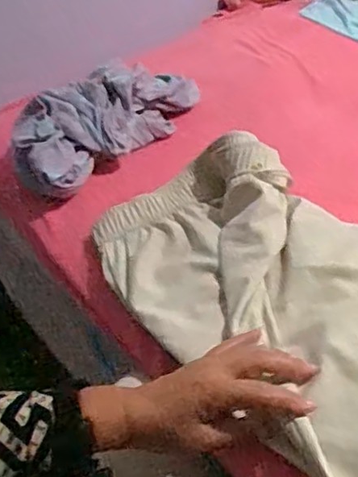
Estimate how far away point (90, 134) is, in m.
0.867
